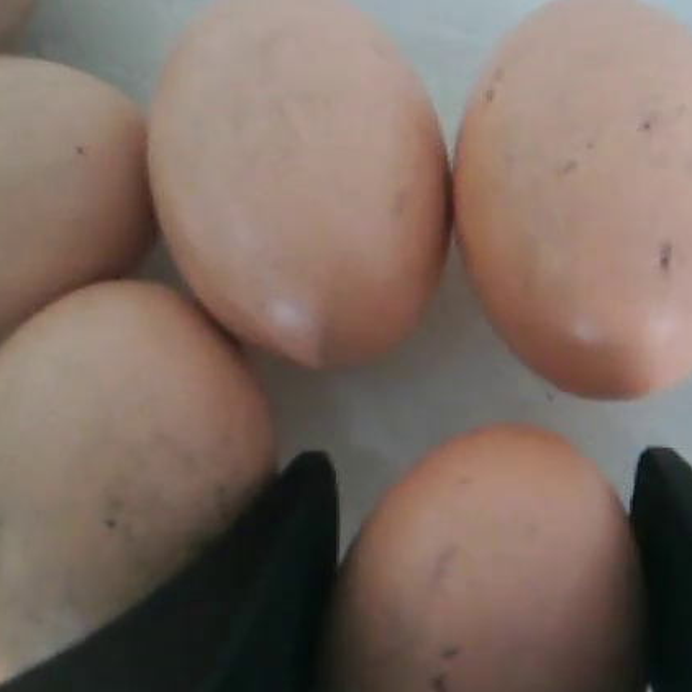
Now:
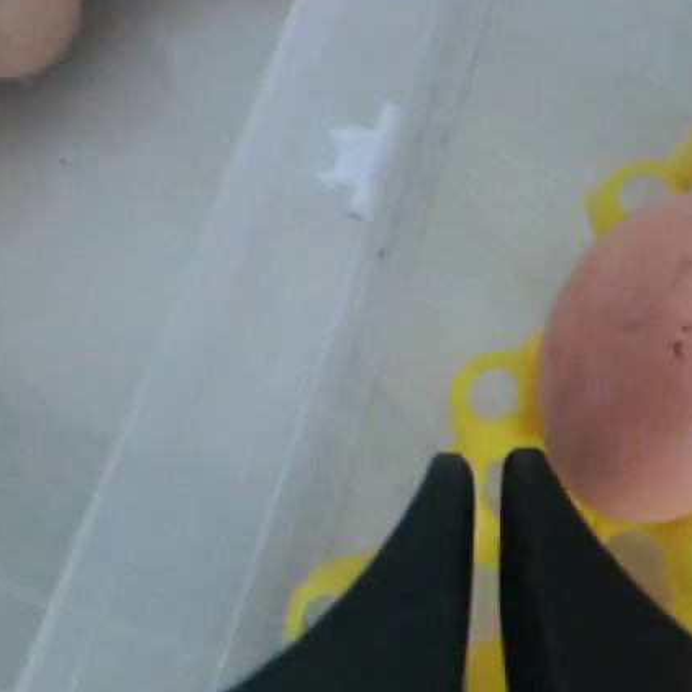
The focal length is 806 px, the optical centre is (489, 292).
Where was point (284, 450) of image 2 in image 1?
out of view
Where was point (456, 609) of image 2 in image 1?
on the gripper
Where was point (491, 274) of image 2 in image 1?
out of view
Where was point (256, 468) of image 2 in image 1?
out of view
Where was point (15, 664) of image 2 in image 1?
out of view
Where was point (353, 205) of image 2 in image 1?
out of view
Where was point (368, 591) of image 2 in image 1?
on the gripper
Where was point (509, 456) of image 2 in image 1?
on the gripper
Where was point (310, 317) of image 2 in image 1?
out of view
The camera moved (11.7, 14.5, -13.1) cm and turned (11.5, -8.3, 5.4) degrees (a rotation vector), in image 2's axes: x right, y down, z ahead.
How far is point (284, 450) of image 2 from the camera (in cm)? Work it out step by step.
In image 1: out of view, so can't triangulate
Depth ≈ 19.9 cm
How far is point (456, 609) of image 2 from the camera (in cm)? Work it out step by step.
In image 1: it moves with the camera, so can't triangulate
Depth ≈ 7.7 cm
